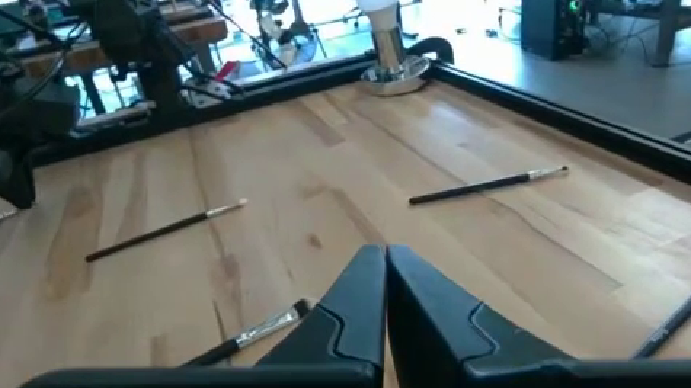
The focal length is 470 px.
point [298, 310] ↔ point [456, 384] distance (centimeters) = 25.2
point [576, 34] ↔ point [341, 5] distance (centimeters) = 216.5
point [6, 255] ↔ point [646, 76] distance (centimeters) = 317.8
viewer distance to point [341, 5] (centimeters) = 446.1
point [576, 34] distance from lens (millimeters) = 3227
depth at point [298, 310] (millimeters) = 306
